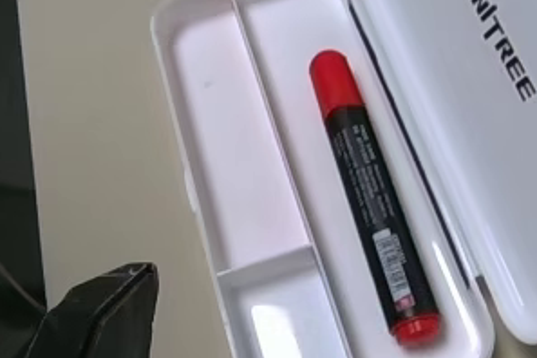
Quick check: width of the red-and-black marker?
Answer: 0.6 inches, roughly.
